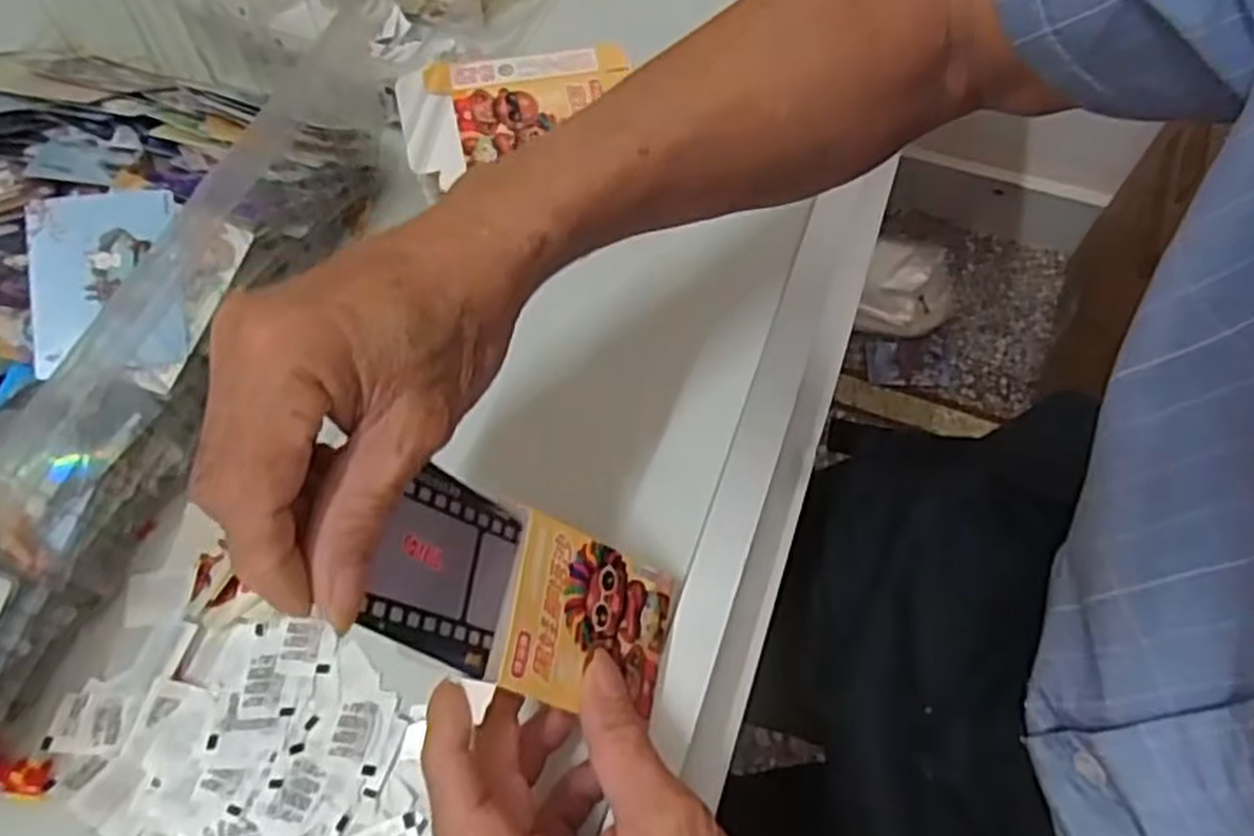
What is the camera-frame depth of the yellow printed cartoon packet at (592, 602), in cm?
34.1
